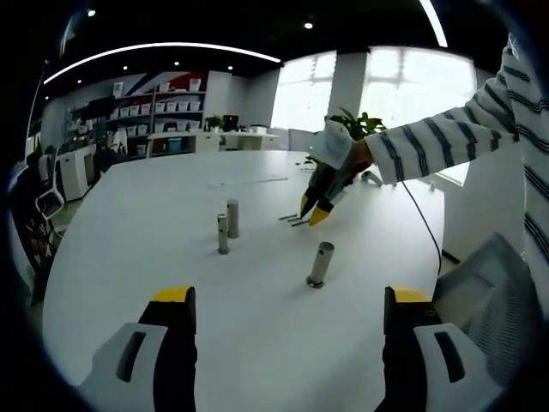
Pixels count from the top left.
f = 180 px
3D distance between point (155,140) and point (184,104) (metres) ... 1.3
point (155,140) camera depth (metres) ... 3.7
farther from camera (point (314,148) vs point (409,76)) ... point (409,76)
